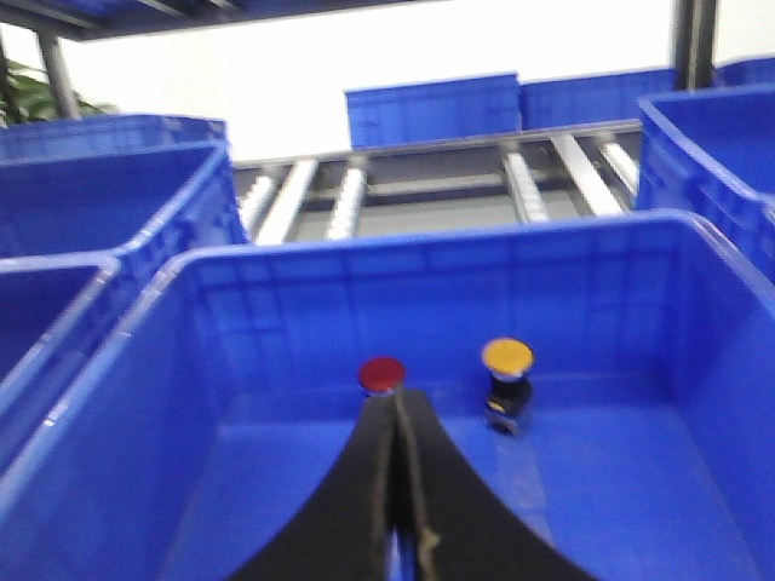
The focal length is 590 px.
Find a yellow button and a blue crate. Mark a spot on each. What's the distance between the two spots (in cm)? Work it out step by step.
Yellow button: at (506, 356), depth ~ 47.6 cm
Blue crate: at (415, 114), depth ~ 154.0 cm
Gap across the image ~ 48.2 cm
Depth gap = 154.0 - 47.6 = 106.4 cm
Straight-line distance = sqrt(gap across the image**2 + depth gap**2) = sqrt(48.2**2 + 106.4**2) = 116.8 cm
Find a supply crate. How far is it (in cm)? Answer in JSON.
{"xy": [590, 99], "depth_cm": 184.1}
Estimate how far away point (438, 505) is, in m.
0.076
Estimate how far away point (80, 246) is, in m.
0.890
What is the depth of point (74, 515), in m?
0.339
